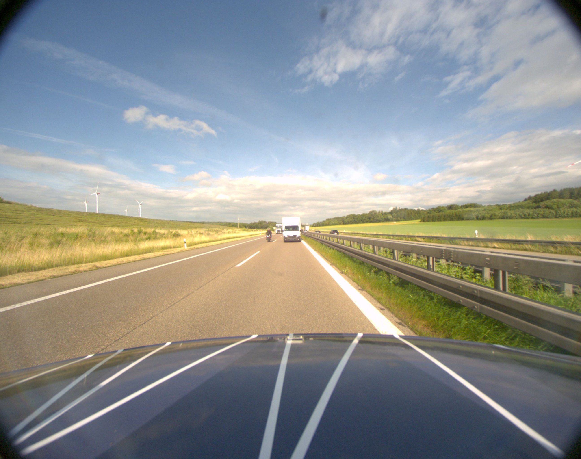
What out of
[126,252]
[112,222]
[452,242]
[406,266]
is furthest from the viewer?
[112,222]

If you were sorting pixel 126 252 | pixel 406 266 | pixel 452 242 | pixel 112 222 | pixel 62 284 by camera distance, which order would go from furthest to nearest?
pixel 112 222, pixel 452 242, pixel 126 252, pixel 62 284, pixel 406 266

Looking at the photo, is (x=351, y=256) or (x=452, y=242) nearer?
(x=351, y=256)

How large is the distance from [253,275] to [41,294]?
20.7 ft

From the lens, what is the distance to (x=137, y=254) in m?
16.3

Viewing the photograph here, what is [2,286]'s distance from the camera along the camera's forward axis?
7.47 m

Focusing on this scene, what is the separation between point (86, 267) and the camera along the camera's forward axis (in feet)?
36.9

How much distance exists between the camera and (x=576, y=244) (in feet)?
38.1

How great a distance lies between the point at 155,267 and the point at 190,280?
4594mm

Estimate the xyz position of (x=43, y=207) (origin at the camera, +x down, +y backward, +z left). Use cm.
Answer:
(-717, -5992, 7296)

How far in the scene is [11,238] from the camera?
20.1m

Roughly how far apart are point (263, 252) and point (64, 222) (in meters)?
48.3

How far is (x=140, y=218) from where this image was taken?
252 feet

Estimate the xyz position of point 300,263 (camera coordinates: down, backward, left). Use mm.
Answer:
(1523, -9955, -410)

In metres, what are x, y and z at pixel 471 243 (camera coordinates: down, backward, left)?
(1.04, -18.15, -15.97)

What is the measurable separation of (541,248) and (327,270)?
15.6 m

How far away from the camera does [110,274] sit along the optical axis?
8819 millimetres

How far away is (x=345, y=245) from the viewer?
10862 millimetres

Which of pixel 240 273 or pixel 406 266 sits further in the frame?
pixel 240 273

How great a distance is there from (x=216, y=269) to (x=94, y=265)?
348 inches

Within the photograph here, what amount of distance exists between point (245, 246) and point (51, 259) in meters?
13.1

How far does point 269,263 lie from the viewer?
9969 millimetres

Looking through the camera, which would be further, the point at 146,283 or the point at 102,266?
the point at 102,266
